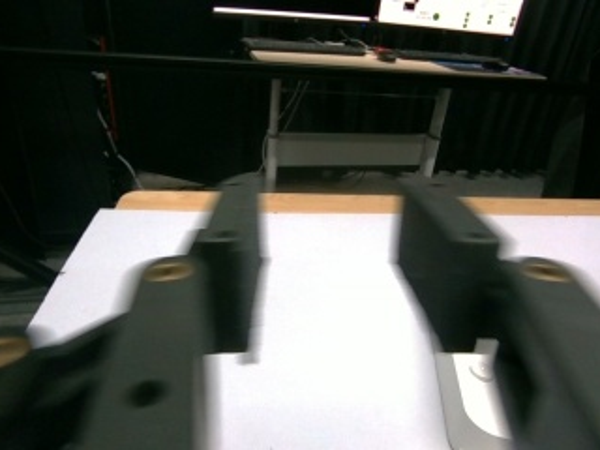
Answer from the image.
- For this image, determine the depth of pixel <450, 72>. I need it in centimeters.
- About 128.8 centimeters from the camera.
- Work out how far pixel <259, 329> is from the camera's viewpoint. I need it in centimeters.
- Somewhere near 32.3 centimeters.
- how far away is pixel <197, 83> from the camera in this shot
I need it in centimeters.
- Maybe 192.8 centimeters.
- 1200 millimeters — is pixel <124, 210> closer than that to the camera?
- Yes.
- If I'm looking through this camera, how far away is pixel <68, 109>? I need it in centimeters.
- 130.9 centimeters, roughly.
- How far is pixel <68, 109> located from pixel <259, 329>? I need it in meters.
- I'd say 1.300 meters.
